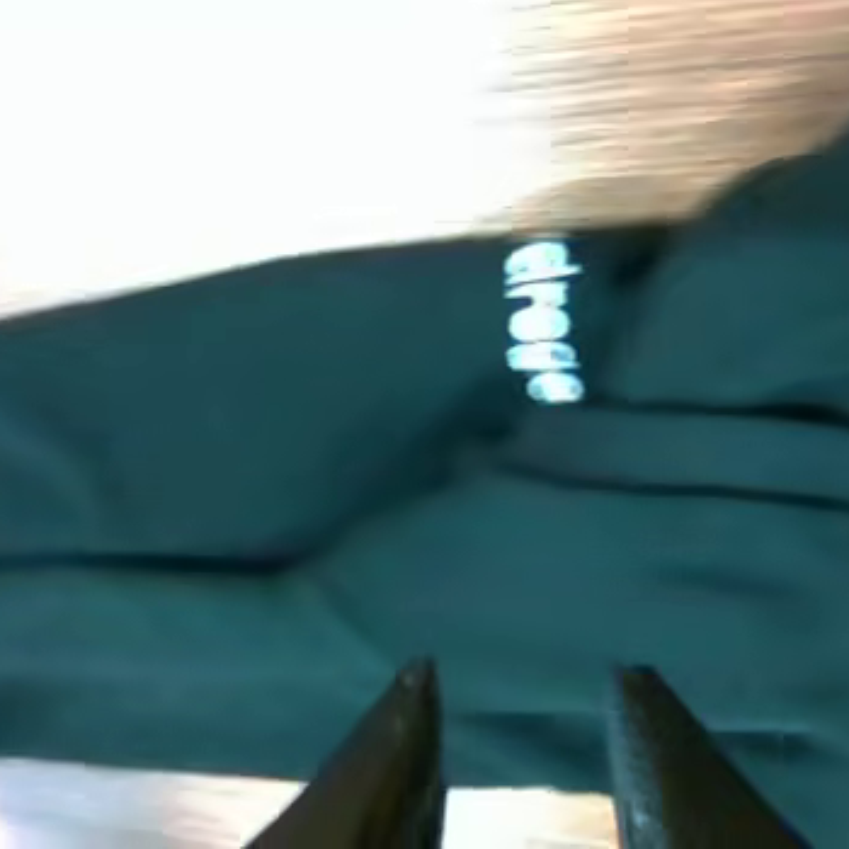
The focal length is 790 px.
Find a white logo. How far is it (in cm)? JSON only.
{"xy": [537, 270], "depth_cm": 18.3}
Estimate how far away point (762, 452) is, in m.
0.185
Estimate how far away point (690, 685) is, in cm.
21.3
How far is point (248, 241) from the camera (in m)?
0.201
